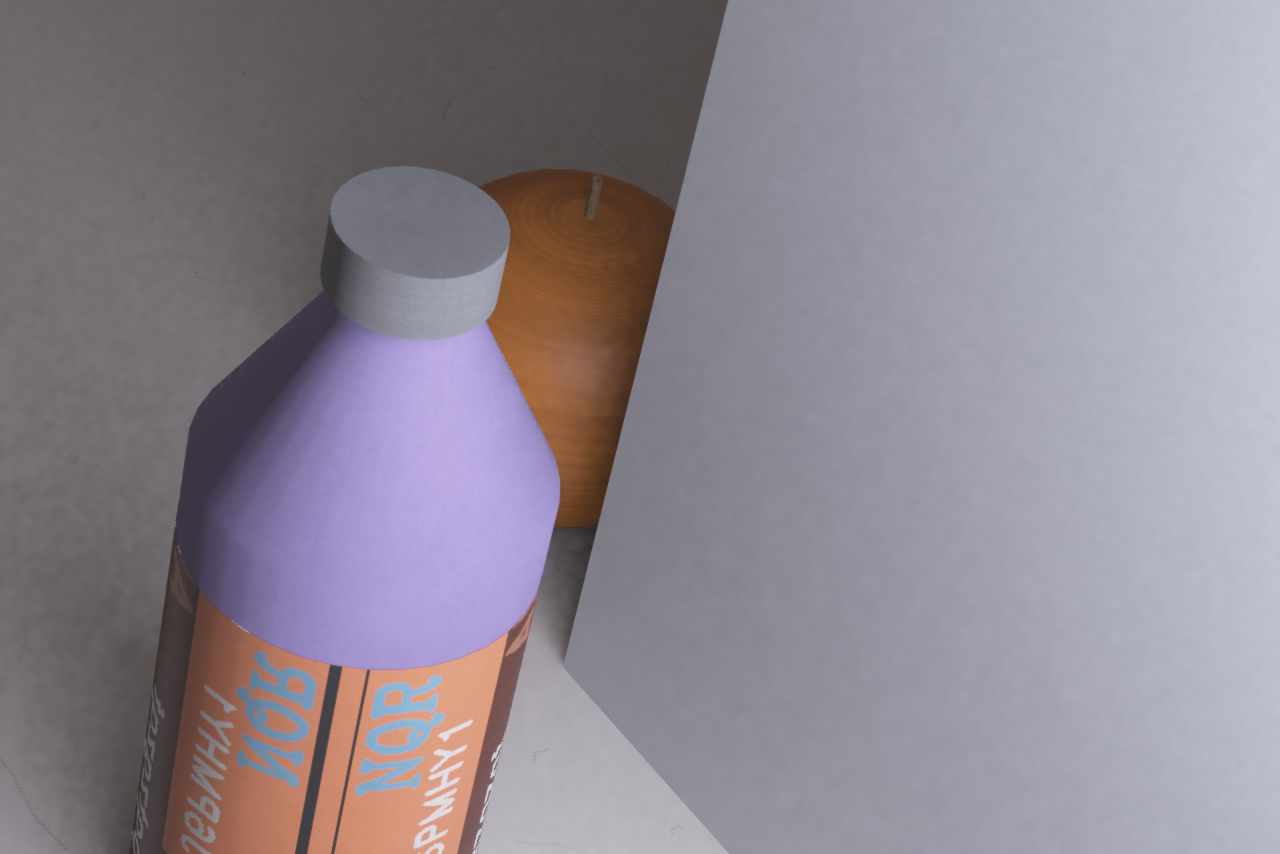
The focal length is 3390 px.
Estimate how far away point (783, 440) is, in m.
0.654
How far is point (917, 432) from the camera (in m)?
0.620
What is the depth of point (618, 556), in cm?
71.2
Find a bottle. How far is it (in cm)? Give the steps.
Location: (354, 553)
Opposite edges: (179, 497), (547, 548)
Apparent span = sqrt((547 - 179)^2 + (548 - 497)^2) = 372 px
Real span: about 6.4 cm
Distance from the camera = focal length * real span / apparent span = 3390 * 6.4 / 372 = 58.3 cm
